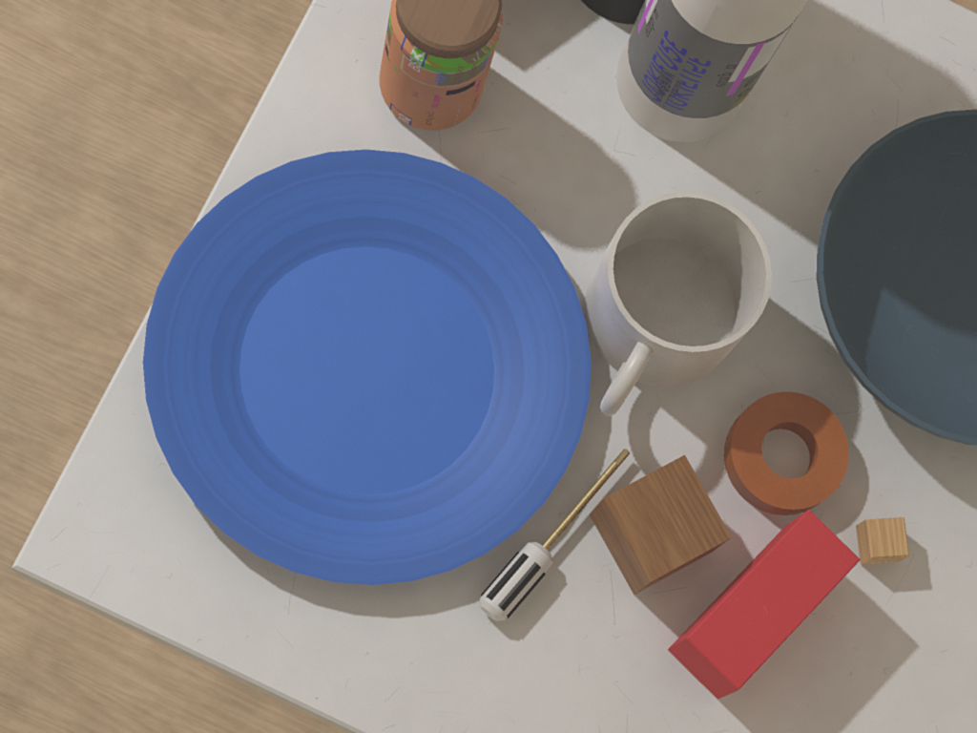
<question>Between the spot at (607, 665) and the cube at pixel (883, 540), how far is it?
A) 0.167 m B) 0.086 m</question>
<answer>A</answer>
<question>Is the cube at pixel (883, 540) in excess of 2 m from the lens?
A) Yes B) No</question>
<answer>B</answer>
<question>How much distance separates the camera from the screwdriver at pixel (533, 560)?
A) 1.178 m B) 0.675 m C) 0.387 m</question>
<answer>A</answer>
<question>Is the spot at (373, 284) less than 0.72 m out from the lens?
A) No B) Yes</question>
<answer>A</answer>
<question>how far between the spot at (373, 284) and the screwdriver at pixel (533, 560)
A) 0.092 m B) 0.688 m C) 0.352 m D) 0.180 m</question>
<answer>D</answer>
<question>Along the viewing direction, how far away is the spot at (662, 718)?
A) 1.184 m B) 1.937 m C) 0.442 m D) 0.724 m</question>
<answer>A</answer>
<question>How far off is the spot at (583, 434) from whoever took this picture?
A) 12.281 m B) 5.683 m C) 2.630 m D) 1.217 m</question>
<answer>D</answer>
